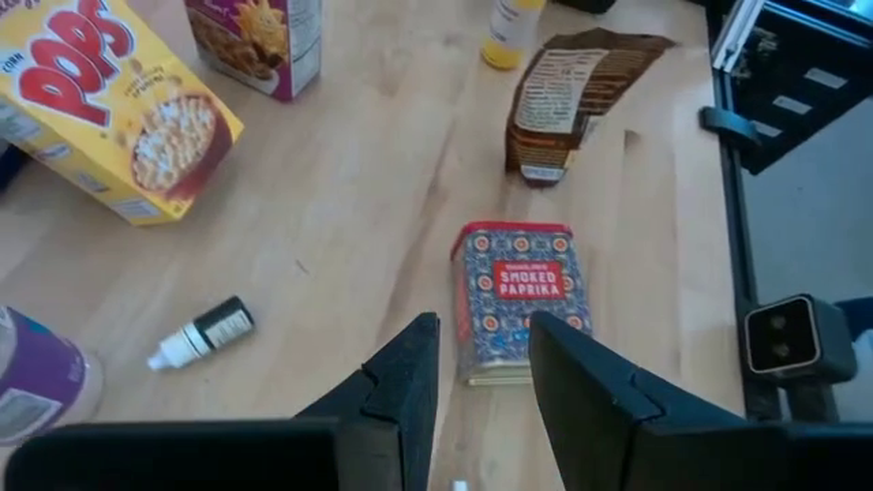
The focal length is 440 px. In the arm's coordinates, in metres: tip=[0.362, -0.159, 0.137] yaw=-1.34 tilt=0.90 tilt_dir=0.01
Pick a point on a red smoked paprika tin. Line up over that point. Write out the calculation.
Red smoked paprika tin: pixel (516, 270)
Where the gripper would land: (388, 418)
Offset right in the image: about 0.056 m
Offset up in the image: about 0.070 m
Image right, in the arm's axes = (cos(yaw), sin(yaw)) = (cos(-1.34), sin(-1.34)) = (0.229, -0.973)
Image up, in the arm's axes = (-sin(yaw), cos(yaw)) = (0.973, 0.229)
Move = offset right * image right + offset up * image up = 0.056 * (0.229, -0.973) + 0.070 * (0.973, 0.229) = (0.081, -0.038) m
Goal = tip + move = (0.362, -0.159) + (0.081, -0.038) = (0.443, -0.197) m
Distance to move = sqrt(0.081^2 + (-0.038)^2) = 0.089 m
Lined up before moving (within 0.02 m)? 0.089 >= 0.02, so no
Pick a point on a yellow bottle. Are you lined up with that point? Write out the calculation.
Yellow bottle: pixel (508, 45)
Where the gripper would land: (388, 418)
Offset right in the image: about 0.075 m
Offset up in the image: about 0.281 m
Image right, in the arm's axes = (cos(yaw), sin(yaw)) = (cos(-1.34), sin(-1.34)) = (0.229, -0.973)
Image up, in the arm's axes = (-sin(yaw), cos(yaw)) = (0.973, 0.229)
Move = offset right * image right + offset up * image up = 0.075 * (0.229, -0.973) + 0.281 * (0.973, 0.229) = (0.291, -0.009) m
Goal = tip + move = (0.362, -0.159) + (0.291, -0.009) = (0.653, -0.168) m
Distance to move = sqrt(0.291^2 + (-0.009)^2) = 0.291 m
Lined up (within 0.02 m)? 0.291 >= 0.02, so no
